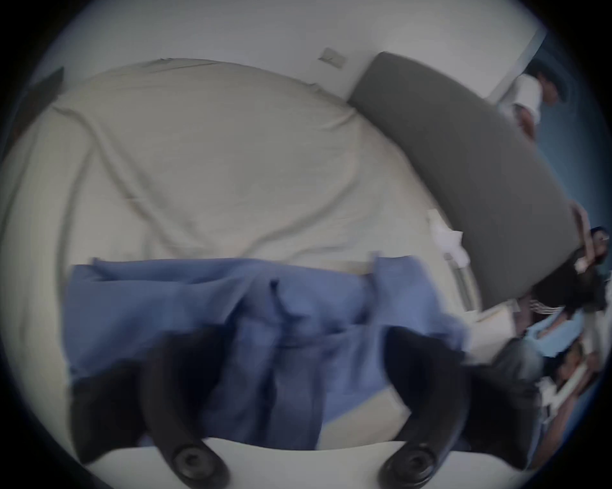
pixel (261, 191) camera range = 8.7 in
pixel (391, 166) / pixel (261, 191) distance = 19.7 in
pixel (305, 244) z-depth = 8.1 in
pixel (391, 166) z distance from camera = 20.9 in
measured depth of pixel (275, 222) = 8.0 in
